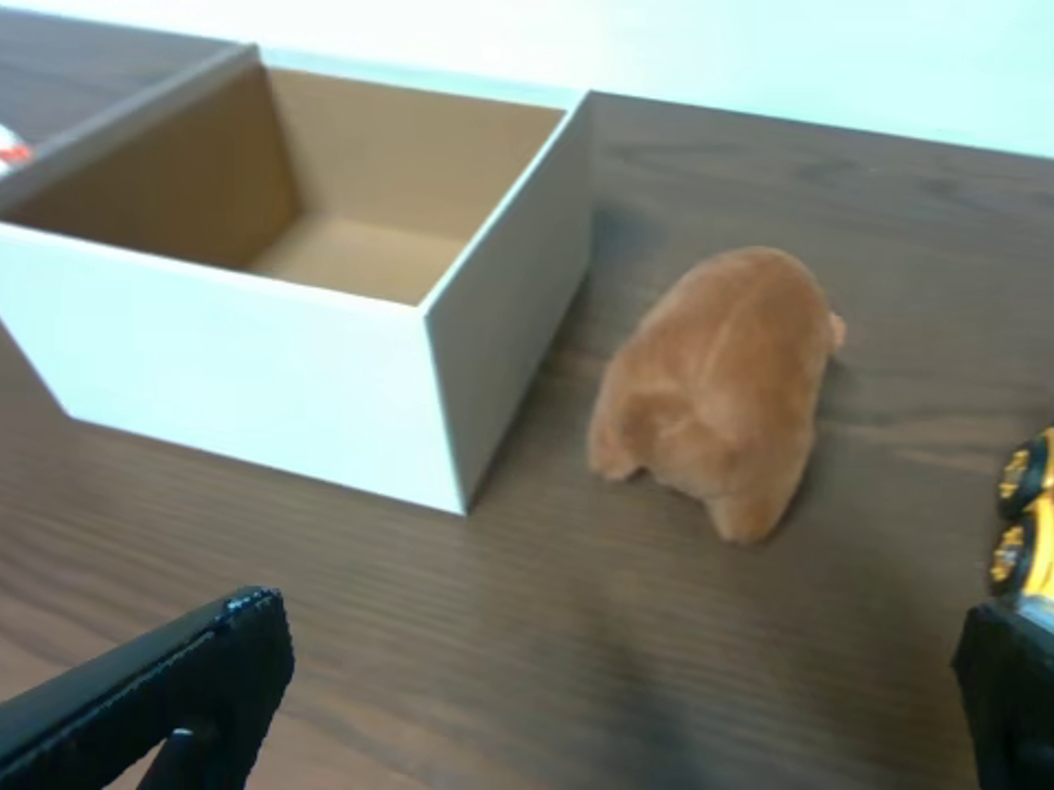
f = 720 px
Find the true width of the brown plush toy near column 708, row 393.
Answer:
2.9in
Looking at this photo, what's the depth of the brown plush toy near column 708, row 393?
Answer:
9.5in
